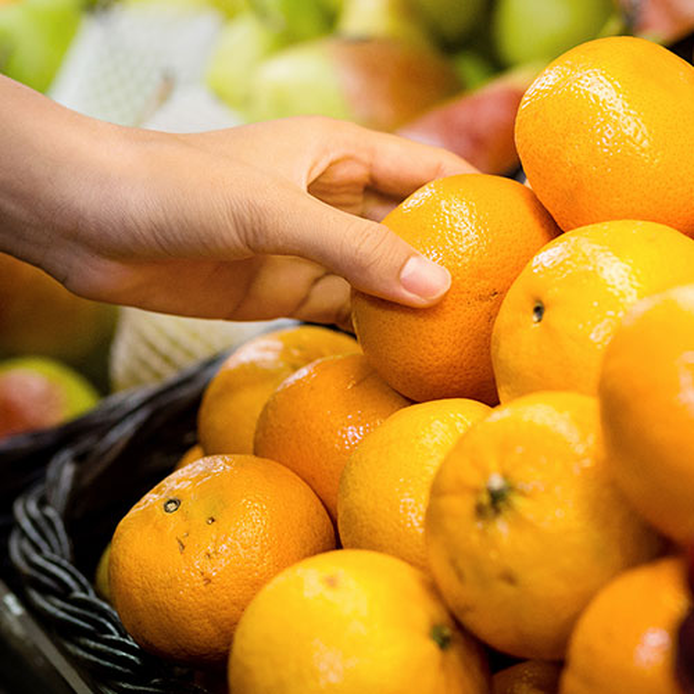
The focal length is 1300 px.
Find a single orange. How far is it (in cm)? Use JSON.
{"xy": [530, 525], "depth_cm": 35.7}
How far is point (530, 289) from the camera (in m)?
0.399
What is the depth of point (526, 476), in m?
0.360
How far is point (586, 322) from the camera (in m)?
0.386
